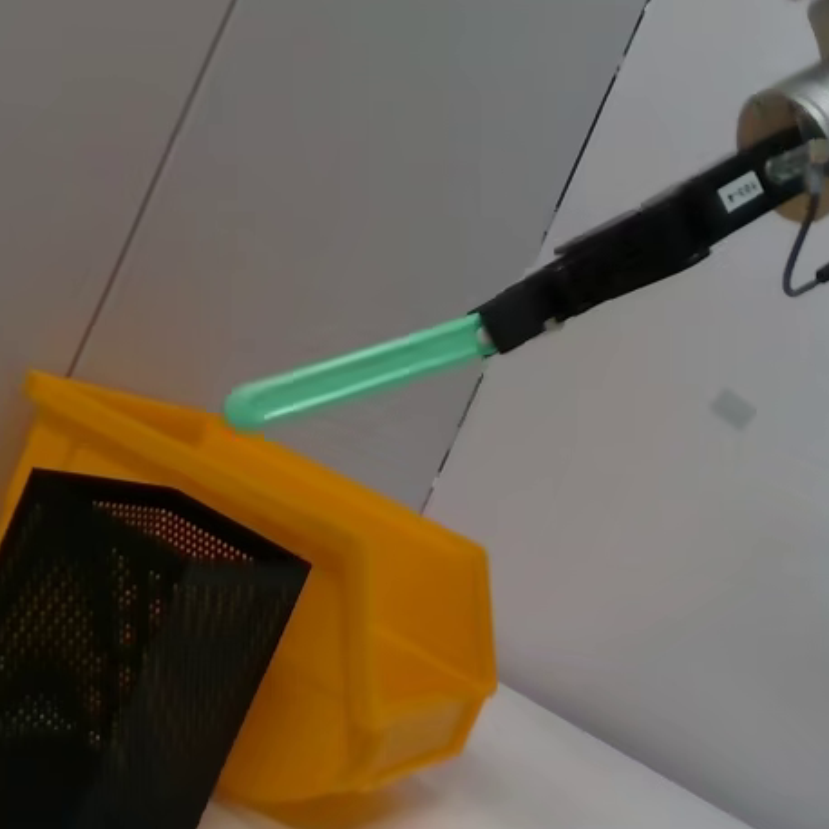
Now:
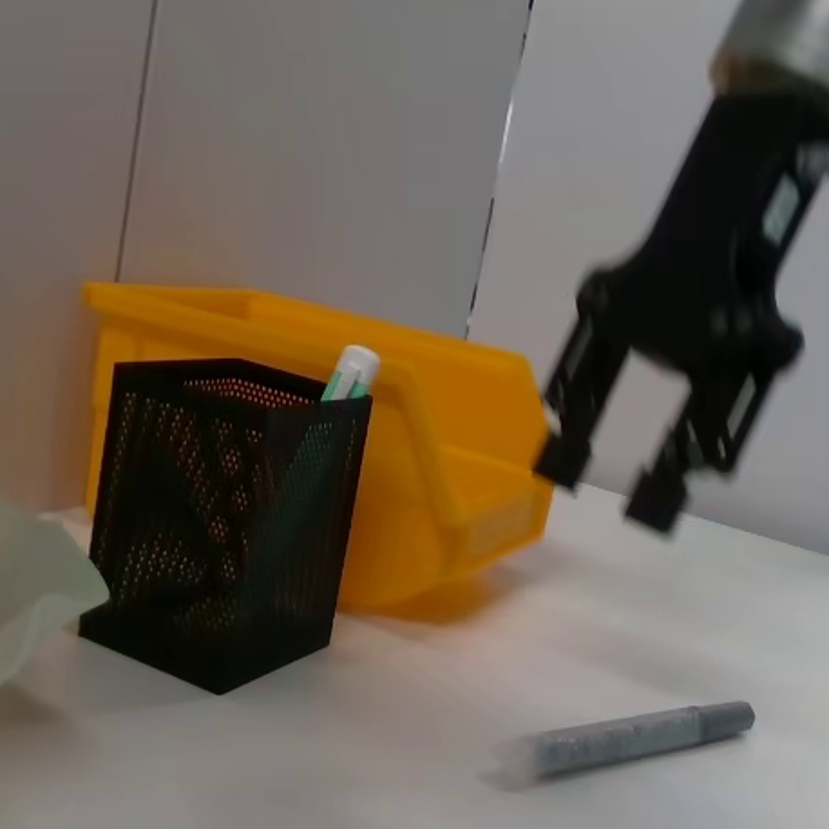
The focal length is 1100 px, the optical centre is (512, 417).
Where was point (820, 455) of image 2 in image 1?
[767, 715]
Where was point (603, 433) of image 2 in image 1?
[545, 642]
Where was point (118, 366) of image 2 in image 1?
[35, 472]
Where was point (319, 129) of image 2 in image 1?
[324, 270]
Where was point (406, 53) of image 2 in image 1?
[428, 217]
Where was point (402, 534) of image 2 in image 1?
[307, 724]
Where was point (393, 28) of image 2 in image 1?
[422, 191]
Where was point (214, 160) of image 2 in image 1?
[207, 276]
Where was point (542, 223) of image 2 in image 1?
[526, 412]
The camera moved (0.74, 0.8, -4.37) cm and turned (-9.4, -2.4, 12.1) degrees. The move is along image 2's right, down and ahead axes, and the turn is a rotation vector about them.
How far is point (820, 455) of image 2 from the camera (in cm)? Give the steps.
In image 1: (767, 715)
Lens distortion: small
With the camera's turn undone = (767, 715) rotated by (9.4, 2.4, -12.1) degrees = (846, 468)
Parallax in x = 846 - 820 = 26 px
Pixels from centre = 846 - 512 = 334 px
Depth = (focal length · move right - pixels from centre · move ahead) / parallax = (1100 · 0.74 - 334 · (-4.37)) / 26 = (814 - (-1459.58)) / 26 = 2273.58 / 26 = 87.4 cm
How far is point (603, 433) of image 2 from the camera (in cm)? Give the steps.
In image 1: (545, 642)
Lens distortion: small
With the camera's turn undone = (545, 642) rotated by (9.4, 2.4, -12.1) degrees = (617, 444)
Parallax in x = 617 - 603 = 14 px
Pixels from centre = 617 - 512 = 105 px
Depth = (focal length · move right - pixels from centre · move ahead) / parallax = (1100 · 0.74 - 105 · (-4.37)) / 14 = (814 - (-458.85)) / 14 = 1272.85 / 14 = 90.9 cm
